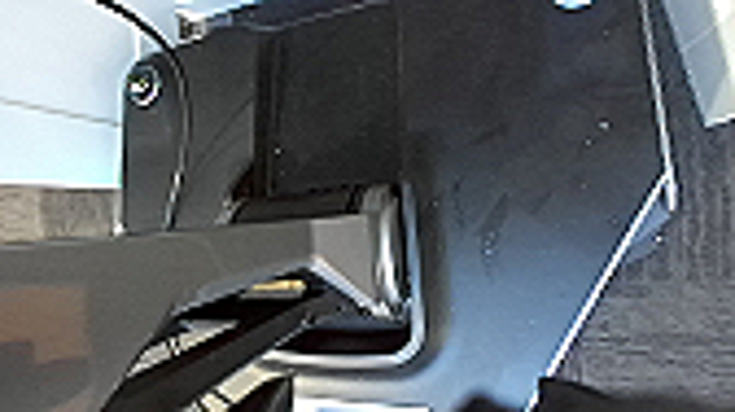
<question>Guess how far point (290, 238) is from the lens. Give it in inches. No need to be exact.</question>
<answer>~9 in.</answer>
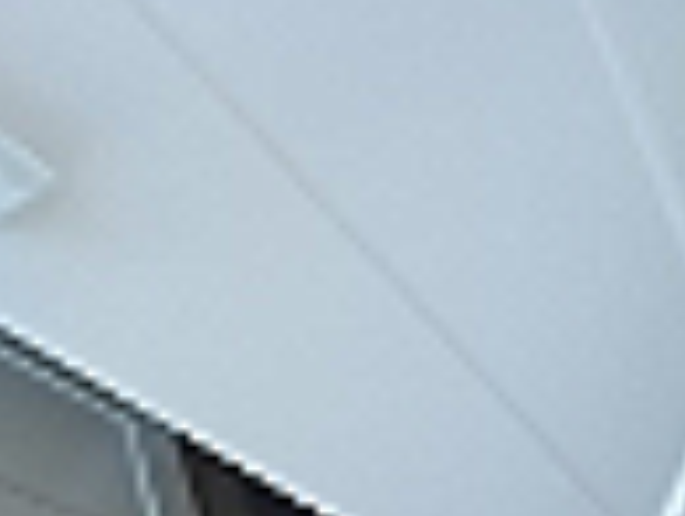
<question>Guess how far point (36, 405) is from the lens. Give it in inches. No need to be exact.</question>
<answer>~38 in.</answer>
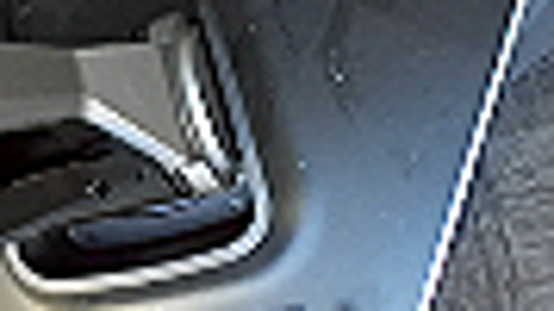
<question>Guess how far point (77, 189) is from the lens. Give it in inches. No need to be exact.</question>
<answer>~10 in.</answer>
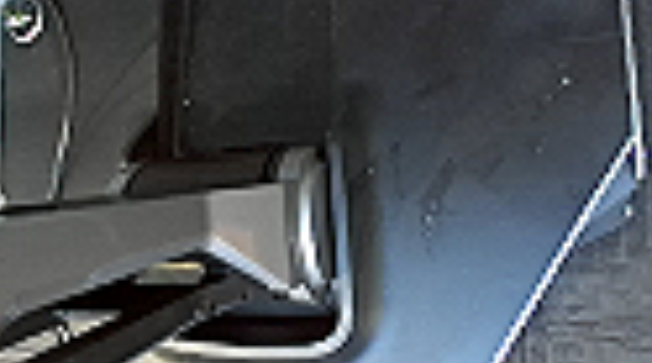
<question>Guess how far point (39, 270) is from the lens. Give it in inches. No need to be exact.</question>
<answer>~6 in.</answer>
